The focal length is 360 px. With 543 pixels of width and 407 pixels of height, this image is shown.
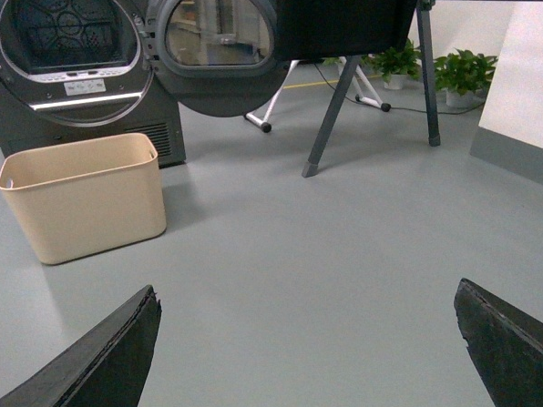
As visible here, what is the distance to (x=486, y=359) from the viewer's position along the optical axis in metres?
0.086

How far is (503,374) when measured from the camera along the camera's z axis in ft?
0.268

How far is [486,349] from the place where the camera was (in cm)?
8.6

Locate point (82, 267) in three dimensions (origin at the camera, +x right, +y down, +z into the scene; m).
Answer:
(-0.497, 0.168, 0.941)

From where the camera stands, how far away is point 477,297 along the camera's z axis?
0.296ft

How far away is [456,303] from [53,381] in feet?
0.320

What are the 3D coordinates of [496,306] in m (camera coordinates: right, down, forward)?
(0.053, 0.024, 0.085)

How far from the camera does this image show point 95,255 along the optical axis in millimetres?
981

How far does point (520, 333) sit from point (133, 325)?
0.085 m

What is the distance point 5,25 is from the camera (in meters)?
1.040

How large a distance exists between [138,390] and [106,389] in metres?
0.016

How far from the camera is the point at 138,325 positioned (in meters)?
0.085

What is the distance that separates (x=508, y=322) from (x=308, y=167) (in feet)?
4.462

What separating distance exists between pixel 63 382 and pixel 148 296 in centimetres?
3.2

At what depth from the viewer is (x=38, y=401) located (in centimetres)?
6.1

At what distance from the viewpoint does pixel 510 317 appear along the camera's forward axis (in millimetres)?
81

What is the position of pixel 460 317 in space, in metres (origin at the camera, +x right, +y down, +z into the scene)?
(0.052, 0.031, 0.099)

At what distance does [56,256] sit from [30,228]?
0.101m
